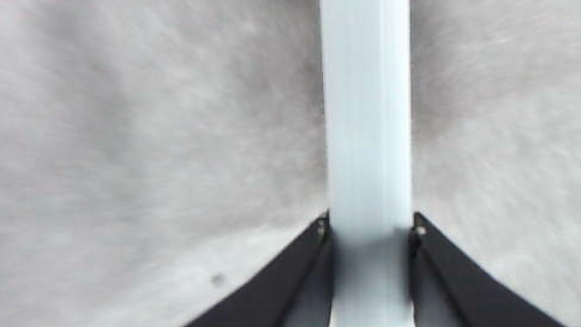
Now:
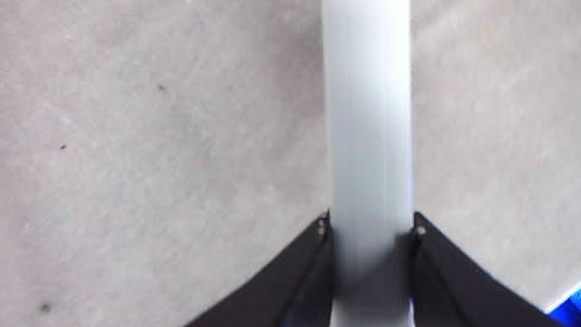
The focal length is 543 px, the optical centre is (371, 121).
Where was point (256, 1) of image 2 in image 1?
[137, 37]
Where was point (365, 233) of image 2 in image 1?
moved
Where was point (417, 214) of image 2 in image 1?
on the gripper
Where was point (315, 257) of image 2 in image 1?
on the gripper
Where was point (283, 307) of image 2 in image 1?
on the gripper
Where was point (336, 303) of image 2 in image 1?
moved
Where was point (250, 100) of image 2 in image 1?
[85, 195]
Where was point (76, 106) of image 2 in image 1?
out of view
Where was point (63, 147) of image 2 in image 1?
out of view
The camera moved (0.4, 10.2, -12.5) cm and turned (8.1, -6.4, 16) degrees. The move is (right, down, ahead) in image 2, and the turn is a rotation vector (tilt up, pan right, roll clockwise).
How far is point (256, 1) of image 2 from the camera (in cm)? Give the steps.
In image 1: (137, 37)
Lens distortion: small
With the camera's turn undone = (137, 37) rotated by (-8.1, 6.4, -16) degrees = (203, 172)
Disparity in y = 172 - 1 = 171 px
Pixels from centre = 172 - 121 = 51 px
Depth = (focal length × move down - pixels from centre × move ahead) / disparity = (543 × 10.2 - 51 × (-12.5)) / 171 = (5538.6 - (-637.5)) / 171 = 6176.1 / 171 = 36.1 cm
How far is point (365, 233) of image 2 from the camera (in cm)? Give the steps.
In image 1: it moved, so can't triangulate
Estimated depth ≈ 11.3 cm
